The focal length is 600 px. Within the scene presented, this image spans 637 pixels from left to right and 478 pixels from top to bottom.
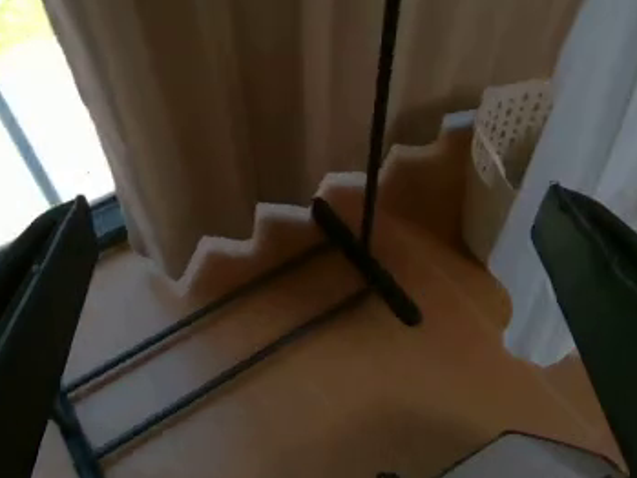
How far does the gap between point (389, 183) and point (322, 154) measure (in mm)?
286

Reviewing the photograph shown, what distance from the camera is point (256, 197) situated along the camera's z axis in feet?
4.988

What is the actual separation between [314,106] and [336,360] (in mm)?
586

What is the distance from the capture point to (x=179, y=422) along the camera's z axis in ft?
4.283

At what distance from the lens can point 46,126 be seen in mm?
1284

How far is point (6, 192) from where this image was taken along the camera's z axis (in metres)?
1.341

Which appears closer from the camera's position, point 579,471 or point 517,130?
point 579,471

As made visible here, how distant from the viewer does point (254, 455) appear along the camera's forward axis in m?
1.273

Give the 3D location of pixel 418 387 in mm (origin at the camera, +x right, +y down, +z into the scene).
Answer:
(226, 340, 1373)

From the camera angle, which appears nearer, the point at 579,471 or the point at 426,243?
the point at 579,471

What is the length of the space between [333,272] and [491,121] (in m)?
0.537

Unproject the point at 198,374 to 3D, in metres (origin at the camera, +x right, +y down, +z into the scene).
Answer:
(-0.282, 0.318, 1.367)

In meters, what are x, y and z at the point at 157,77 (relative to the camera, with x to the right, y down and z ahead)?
(-0.292, -0.293, 1.061)

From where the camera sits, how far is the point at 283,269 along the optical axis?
1.526 metres

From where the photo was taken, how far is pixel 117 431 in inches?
50.71

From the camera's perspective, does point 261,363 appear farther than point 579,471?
Yes

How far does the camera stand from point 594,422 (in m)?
1.334

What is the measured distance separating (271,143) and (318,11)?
0.354 m

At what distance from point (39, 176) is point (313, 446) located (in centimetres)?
88.3

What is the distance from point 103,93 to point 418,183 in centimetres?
97.9

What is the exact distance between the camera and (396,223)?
1.627 metres
